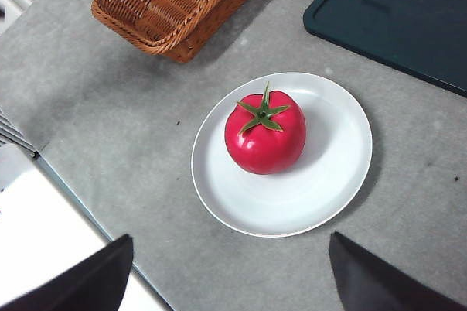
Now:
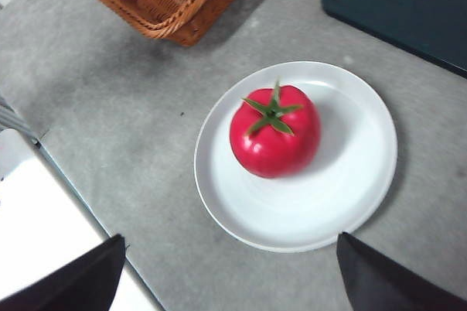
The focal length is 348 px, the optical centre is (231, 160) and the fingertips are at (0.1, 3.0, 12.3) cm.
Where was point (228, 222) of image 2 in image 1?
[224, 216]
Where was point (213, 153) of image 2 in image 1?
[209, 156]
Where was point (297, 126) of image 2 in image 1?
[285, 124]
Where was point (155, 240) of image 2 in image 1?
[155, 238]
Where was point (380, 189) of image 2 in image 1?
[360, 180]
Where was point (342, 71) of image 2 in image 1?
[323, 80]
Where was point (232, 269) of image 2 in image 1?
[228, 259]
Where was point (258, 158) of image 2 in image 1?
[251, 154]
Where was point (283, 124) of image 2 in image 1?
[273, 123]
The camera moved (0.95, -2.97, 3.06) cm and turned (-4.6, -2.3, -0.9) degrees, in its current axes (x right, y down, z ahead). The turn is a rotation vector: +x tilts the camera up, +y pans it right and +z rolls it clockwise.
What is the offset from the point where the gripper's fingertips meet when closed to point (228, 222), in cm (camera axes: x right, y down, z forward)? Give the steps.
In image 1: (224, 216)
Lens distortion: small
Corrected for the turn = (224, 216) rotated by (4.6, 2.3, 0.9) degrees = (237, 188)
Shift in y = 188 − 222 = -34 px
Pixels from centre = 188 − 160 = 28 px
Depth = (focal length × move down − pixels from centre × move ahead) ÷ shift = (348 × (-2.97) − 28 × 3.06) ÷ (-34) = (-1033.56 − 85.68) ÷ (-34) = -1119.24 ÷ (-34) = 32.9 cm
Right of the camera = (x − centre x) × depth ÷ focal length = (228 − 231) × 32.9 ÷ 348 = -0.3 cm
Down from the camera = (y − centre y) × depth ÷ focal length = (222 − 160) × 32.9 ÷ 348 = 5.9 cm
Offset = (right, down, depth) − fingertips = (-0.3, 5.9, 32.9) − (0.1, 3.0, 12.3) = (-0.4, 2.9, 20.6) cm
Between the fingers? no
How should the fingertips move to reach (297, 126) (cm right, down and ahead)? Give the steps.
In image 1: (285, 124)
Lens distortion: small
Corrected for the turn = (285, 124) rotated by (4.6, 2.3, 0.9) degrees = (301, 96)
Shift in y = 96 − 126 = -30 px
Pixels from centre = 96 − 160 = -64 px
Depth = (focal length × move down − pixels from centre × move ahead) ÷ shift = (348 × (-2.97) − (-64) × 3.06) ÷ (-30) = (-1033.56 − (-195.84)) ÷ (-30) = -837.72 ÷ (-30) = 27.9 cm
Right of the camera = (x − centre x) × depth ÷ focal length = (297 − 231) × 27.9 ÷ 348 = 5.3 cm
Down from the camera = (y − centre y) × depth ÷ focal length = (126 − 160) × 27.9 ÷ 348 = -2.7 cm
Offset = (right, down, depth) − fingertips = (5.3, -2.7, 27.9) − (0.1, 3.0, 12.3) = (5.2, -5.7, 15.6) cm
Between the fingers? no
